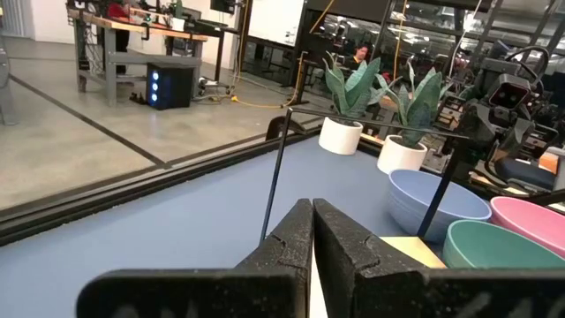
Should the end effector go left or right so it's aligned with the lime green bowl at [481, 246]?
My answer: right.
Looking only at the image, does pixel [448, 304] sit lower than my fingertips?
Yes.
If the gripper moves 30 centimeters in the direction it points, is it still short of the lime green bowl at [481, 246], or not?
no
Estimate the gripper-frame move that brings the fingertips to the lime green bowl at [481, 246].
Go 23.9 centimeters right, 16.8 centimeters down and 20.7 centimeters forward.
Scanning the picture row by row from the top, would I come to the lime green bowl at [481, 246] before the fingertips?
No.
